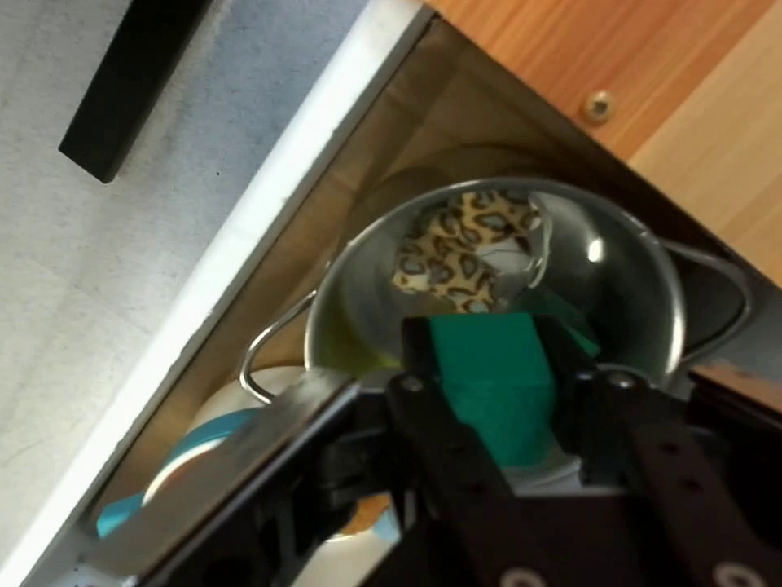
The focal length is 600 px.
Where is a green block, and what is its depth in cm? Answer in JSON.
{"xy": [497, 383], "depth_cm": 13.3}
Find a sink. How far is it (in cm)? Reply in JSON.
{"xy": [258, 220], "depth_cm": 19.0}
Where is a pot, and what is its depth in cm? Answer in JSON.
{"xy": [619, 254], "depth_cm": 22.2}
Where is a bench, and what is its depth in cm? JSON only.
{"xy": [733, 122], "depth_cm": 14.1}
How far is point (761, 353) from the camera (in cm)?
19.7
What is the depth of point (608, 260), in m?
0.228
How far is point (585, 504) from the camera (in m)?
0.090
